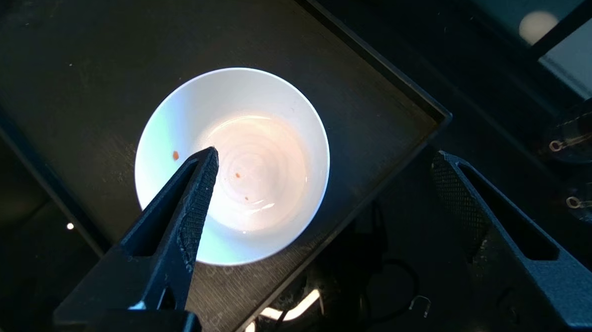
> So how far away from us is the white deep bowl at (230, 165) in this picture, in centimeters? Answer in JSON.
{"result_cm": 23.9}
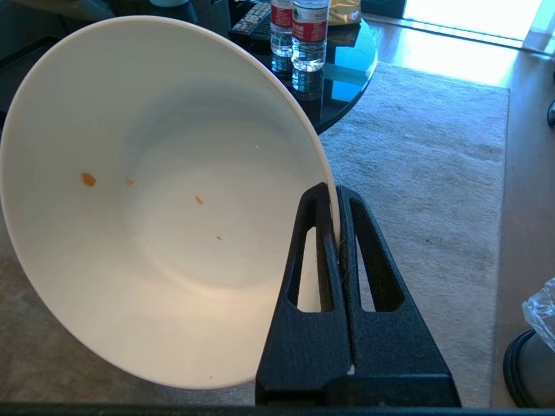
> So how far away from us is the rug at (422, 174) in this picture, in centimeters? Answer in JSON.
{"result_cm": 114.0}
